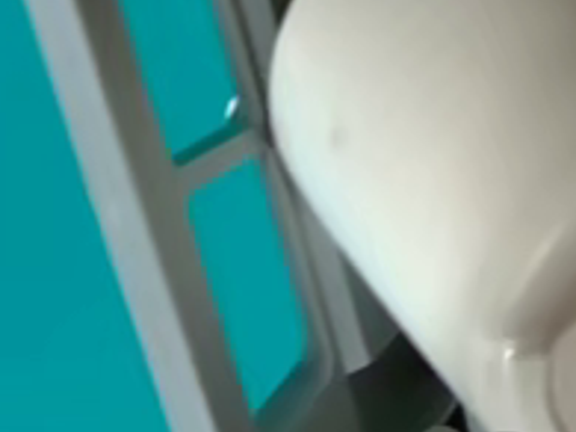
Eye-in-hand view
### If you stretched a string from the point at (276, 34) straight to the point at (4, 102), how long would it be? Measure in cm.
~14.5 centimetres

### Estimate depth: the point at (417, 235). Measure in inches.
~5.1 inches

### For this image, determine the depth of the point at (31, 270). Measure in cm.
~32.3 centimetres

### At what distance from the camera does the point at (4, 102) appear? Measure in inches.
~11.9 inches

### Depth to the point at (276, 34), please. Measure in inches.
~7.1 inches

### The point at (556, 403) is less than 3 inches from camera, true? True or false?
false

